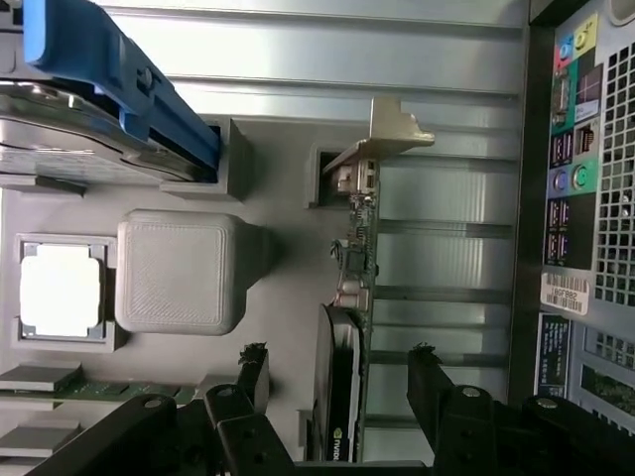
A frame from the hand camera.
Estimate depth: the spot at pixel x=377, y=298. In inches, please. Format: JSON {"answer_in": 9.3}
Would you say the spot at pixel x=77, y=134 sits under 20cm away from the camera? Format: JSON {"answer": true}
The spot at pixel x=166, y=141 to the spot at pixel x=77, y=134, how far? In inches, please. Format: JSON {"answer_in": 1.3}
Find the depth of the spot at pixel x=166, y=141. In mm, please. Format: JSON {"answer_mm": 131}
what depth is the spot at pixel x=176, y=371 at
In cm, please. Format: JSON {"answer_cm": 23.0}
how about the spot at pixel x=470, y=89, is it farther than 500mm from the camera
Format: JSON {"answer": false}
